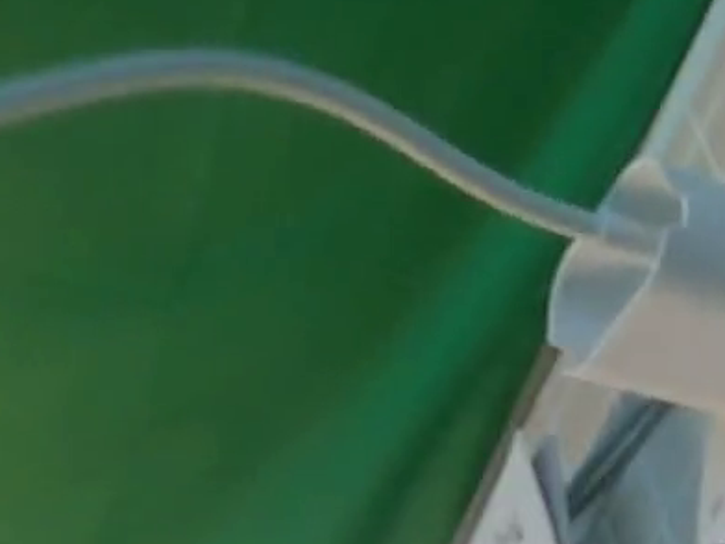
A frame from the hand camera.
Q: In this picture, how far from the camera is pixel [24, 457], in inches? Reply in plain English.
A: Pixel [24, 457] lies at roughly 29.9 in from the camera.
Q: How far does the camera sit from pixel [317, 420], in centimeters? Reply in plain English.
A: Measured from the camera, pixel [317, 420] is 75.8 cm away.
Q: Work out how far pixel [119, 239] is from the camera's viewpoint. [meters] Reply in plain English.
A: From where the picture was taken, pixel [119, 239] is about 0.710 m away.
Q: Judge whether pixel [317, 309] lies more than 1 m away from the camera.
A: No.
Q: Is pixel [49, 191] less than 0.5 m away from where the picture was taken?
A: No.
